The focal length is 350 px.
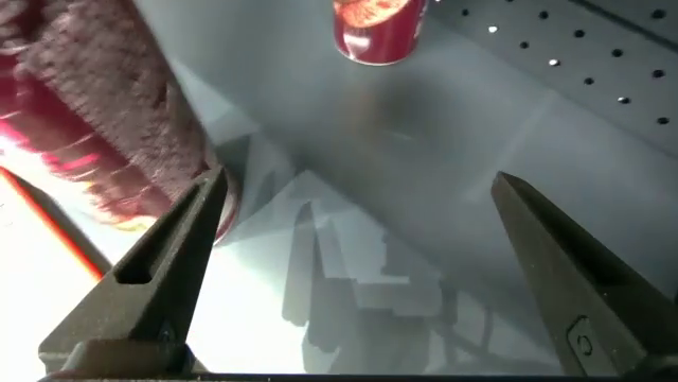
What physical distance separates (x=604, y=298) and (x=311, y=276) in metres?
0.15

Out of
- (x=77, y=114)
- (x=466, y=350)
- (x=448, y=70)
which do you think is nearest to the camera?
(x=77, y=114)

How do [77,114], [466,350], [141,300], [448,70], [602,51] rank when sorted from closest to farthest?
[141,300] → [77,114] → [466,350] → [602,51] → [448,70]

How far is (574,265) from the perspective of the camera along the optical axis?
7.8 cm

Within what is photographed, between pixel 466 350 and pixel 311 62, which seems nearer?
pixel 466 350

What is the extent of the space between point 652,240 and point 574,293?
0.631ft

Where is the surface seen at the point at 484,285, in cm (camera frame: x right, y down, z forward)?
(8.4, 5.3, 19.7)

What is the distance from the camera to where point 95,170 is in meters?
0.11

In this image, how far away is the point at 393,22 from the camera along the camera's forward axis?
0.728 ft

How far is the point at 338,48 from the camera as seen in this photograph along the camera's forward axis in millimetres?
273

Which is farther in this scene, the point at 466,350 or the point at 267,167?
the point at 267,167

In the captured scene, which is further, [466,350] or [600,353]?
[466,350]

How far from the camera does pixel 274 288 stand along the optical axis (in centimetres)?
19.5

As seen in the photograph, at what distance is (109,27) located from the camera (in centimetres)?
9.1

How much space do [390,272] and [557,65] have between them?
0.19 meters

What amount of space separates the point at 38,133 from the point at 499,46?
0.907ft

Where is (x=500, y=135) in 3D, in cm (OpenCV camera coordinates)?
(11.3, -4.0, 23.9)

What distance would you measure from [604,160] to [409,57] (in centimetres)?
15.2

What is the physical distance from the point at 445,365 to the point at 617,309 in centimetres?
13.0

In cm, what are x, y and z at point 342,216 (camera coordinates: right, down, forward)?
(0.4, 1.5, 21.4)

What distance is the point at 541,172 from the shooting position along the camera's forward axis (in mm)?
228

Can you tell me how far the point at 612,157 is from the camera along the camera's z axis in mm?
230

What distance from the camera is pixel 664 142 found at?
0.22 meters
